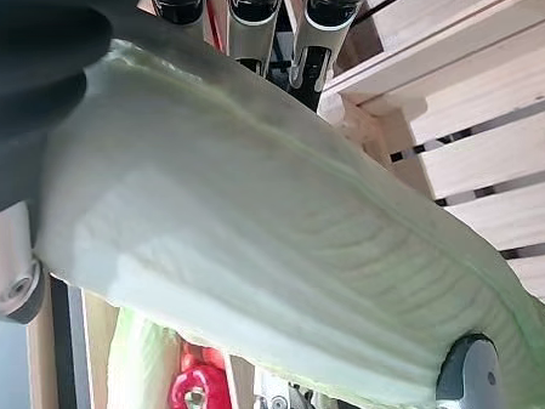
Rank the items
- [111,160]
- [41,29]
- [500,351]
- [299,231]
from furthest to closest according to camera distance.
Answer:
[500,351] → [299,231] → [111,160] → [41,29]

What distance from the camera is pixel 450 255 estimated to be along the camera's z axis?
125 mm

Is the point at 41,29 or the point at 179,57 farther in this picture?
the point at 179,57

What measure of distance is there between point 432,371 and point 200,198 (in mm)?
87

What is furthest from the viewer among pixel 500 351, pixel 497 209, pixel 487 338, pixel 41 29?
pixel 497 209

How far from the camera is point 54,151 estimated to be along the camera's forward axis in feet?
0.240

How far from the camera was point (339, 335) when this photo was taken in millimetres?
108

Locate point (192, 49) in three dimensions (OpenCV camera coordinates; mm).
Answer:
(-19, -36, 88)

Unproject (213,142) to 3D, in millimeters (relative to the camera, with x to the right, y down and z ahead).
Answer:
(-14, -14, 87)

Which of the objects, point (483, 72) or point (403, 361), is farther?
point (483, 72)

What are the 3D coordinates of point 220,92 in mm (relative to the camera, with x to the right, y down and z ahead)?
(-12, -26, 88)

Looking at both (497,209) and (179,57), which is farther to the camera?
(497,209)

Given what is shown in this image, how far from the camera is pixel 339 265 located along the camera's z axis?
106 mm

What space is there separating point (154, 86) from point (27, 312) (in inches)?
2.25

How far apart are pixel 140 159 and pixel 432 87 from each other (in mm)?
530

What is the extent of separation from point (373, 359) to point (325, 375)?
0.55 inches

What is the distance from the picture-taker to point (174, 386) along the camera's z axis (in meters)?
0.465

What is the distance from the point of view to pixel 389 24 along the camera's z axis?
59.1 centimetres

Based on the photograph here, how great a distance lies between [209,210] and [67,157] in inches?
1.30

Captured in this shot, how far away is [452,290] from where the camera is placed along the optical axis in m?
0.122

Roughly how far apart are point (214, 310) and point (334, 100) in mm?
418

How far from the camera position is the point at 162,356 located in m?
0.478

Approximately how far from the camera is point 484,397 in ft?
0.370
